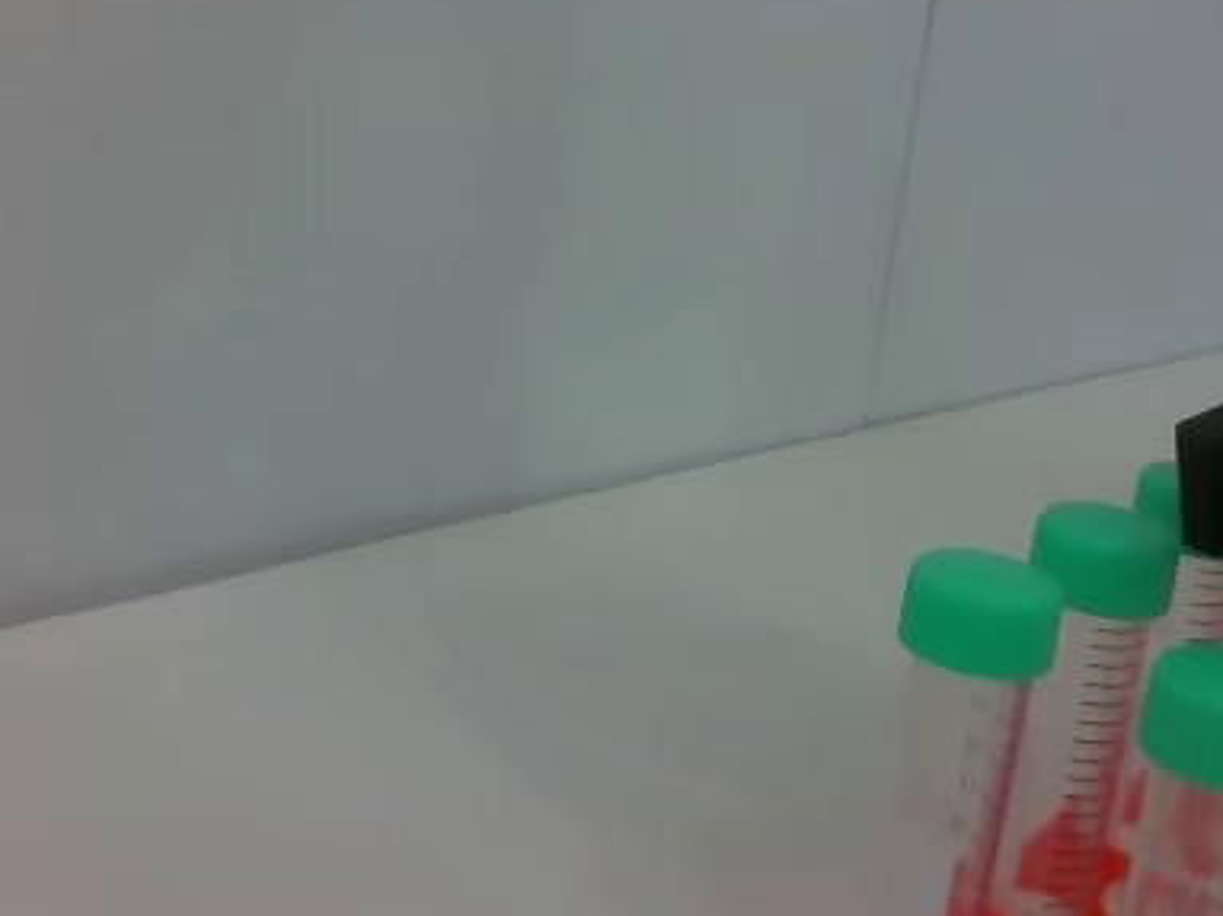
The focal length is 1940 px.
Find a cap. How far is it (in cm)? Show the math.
Location: (978, 608)
Edges: (906, 604), (1058, 625)
Size in pixels = √((1058 - 906)² + (625 - 604)²) = 153 px
Real size ≈ 2.0 cm
Depth = focal length × real size / size in pixels = 1940 × 2.0 / 153 = 25.4 cm
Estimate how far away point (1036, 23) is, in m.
0.716
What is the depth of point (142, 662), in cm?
48.1
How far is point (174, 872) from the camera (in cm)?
39.3
